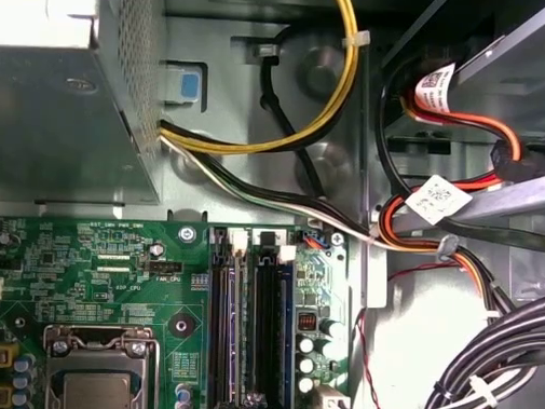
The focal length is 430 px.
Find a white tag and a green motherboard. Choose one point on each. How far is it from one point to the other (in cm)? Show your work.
White tag: pixel (438, 199), depth ≈ 13.7 cm
Green motherboard: pixel (84, 269), depth ≈ 20.2 cm
Offset in the image plane ≈ 13.6 cm
Depth offset = 20.2 − 13.7 = 6.5 cm
Total distance = √(offset in the image plane² + depth offset²) = √(13.6² + 6.5²) = 15.1 cm
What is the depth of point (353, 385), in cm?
21.5
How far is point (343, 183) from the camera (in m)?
0.22
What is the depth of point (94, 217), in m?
0.21
